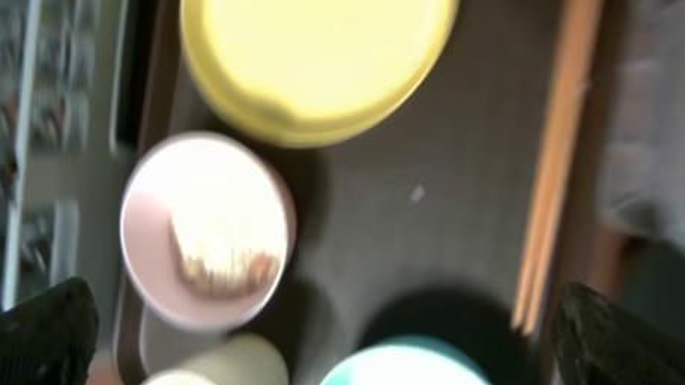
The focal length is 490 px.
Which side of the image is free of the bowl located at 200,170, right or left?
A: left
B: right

B

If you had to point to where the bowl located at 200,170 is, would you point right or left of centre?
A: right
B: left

B

